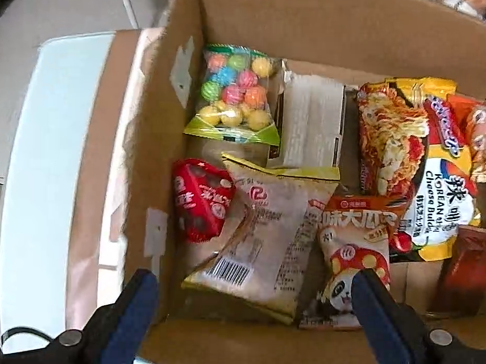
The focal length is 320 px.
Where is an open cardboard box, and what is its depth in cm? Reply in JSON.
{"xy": [355, 10], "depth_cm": 21.1}
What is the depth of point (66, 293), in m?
0.242
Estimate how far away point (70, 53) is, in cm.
28.7
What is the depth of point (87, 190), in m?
0.260
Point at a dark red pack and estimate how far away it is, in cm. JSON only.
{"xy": [472, 268], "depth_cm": 22.5}
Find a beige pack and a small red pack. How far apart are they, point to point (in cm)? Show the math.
Beige pack: at (266, 239), depth ≈ 19.9 cm
Small red pack: at (201, 200), depth ≈ 21.5 cm
Offset across the image ≈ 4.9 cm
Depth offset = 21.5 - 19.9 = 1.6 cm
Total distance = √(offset across the image² + depth offset²) = √(4.9² + 1.6²) = 5.2 cm
